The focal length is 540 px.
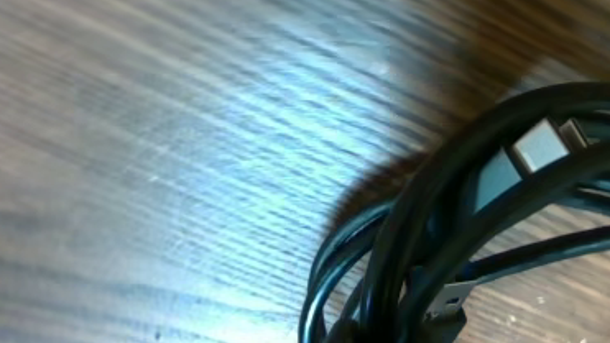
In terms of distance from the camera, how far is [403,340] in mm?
86

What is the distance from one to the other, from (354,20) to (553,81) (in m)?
0.041

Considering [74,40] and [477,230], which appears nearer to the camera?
[477,230]

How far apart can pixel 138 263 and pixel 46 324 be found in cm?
4.9

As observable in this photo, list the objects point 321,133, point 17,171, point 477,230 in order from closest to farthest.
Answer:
point 477,230
point 321,133
point 17,171

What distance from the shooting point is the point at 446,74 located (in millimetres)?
104

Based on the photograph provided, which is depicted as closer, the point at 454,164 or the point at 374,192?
the point at 454,164

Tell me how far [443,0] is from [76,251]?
0.398ft

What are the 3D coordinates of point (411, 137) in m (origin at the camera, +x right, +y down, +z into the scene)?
(0.023, -0.008, 0.114)

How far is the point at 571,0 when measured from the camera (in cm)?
9.0

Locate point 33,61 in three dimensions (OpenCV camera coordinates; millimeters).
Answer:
(-57, -24, 125)

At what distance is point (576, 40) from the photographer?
9.4 cm

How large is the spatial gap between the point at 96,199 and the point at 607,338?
0.142 meters

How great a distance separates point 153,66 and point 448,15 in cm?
6.2

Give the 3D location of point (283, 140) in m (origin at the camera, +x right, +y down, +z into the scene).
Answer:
(-0.004, -0.007, 0.122)

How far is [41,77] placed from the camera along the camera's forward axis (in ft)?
0.417

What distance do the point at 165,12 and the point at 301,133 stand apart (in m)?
0.037

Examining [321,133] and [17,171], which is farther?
[17,171]

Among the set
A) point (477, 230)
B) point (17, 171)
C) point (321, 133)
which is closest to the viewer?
point (477, 230)

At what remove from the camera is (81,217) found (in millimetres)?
151

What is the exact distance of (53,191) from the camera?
0.147 meters

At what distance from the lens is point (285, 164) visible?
0.126m

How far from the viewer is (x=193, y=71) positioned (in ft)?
0.385
